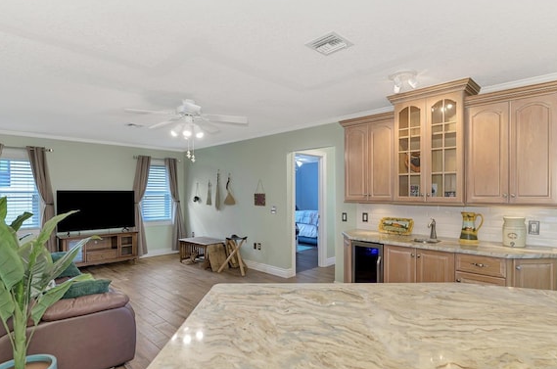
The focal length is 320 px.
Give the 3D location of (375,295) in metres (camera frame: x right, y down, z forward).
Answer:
(0.47, 0.54, 1.50)

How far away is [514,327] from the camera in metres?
1.15

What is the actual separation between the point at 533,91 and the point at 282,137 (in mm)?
3468

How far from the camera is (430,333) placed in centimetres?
111

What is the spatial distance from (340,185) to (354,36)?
2.64 metres

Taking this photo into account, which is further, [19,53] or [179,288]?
[179,288]

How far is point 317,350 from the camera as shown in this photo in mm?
1003

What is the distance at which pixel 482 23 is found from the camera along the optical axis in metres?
1.99

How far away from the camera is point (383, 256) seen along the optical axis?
11.4ft

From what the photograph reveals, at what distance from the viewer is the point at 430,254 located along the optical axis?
10.2 feet

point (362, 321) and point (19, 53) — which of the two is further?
point (19, 53)

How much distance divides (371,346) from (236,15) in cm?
190

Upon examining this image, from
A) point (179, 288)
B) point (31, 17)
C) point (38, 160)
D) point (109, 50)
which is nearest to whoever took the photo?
point (31, 17)

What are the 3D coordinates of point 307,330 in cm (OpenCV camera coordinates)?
(11, 54, 115)

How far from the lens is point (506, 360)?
0.93 metres

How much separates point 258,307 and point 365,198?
2.85m

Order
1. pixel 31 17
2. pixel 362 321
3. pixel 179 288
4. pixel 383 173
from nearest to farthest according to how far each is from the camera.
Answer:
pixel 362 321 < pixel 31 17 < pixel 383 173 < pixel 179 288

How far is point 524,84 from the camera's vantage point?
9.87ft

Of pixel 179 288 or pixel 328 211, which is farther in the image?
pixel 328 211

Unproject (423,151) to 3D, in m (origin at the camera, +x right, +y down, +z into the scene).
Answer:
(1.57, -0.36, 3.35)

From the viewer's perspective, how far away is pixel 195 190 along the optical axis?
296 inches

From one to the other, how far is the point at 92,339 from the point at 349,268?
8.81ft

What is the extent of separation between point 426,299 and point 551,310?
49cm
